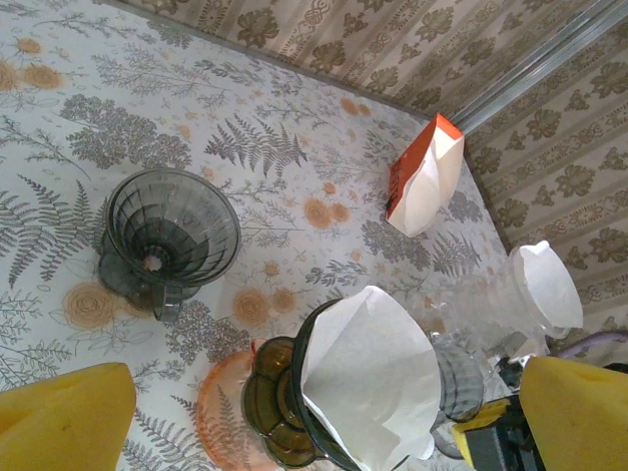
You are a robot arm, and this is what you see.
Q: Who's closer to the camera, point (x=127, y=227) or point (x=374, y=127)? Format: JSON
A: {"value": "point (x=127, y=227)"}
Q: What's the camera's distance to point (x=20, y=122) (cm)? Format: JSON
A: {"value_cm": 35.6}
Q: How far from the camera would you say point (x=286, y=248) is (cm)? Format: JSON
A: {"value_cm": 47.2}
